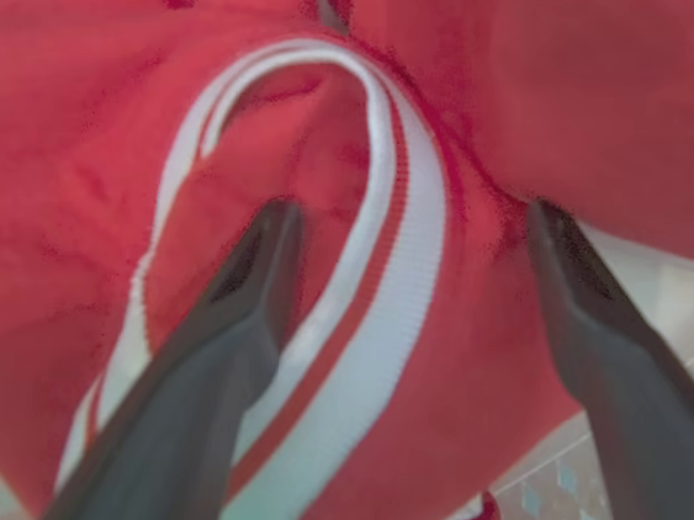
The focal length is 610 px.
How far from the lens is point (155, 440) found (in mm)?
71

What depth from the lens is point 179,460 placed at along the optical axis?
0.071 m

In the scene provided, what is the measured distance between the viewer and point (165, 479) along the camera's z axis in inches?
2.72

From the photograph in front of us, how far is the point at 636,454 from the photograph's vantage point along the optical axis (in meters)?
0.065

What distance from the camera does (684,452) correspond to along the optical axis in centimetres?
6.0
